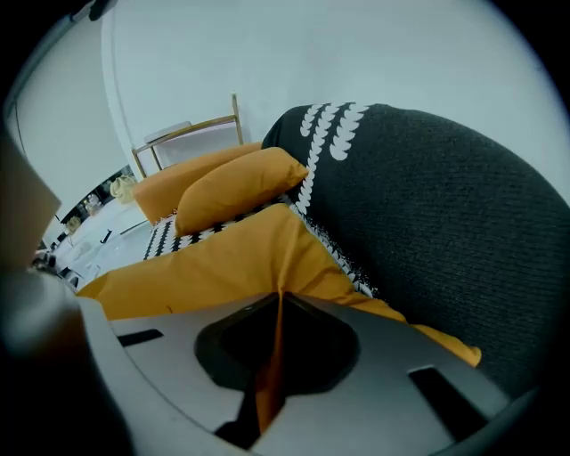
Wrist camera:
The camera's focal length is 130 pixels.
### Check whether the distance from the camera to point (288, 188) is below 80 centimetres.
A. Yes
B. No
A

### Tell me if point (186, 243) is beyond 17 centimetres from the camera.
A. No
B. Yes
B

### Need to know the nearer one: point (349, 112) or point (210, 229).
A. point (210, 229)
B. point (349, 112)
B

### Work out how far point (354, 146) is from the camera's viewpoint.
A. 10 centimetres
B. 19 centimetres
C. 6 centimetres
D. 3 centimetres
B

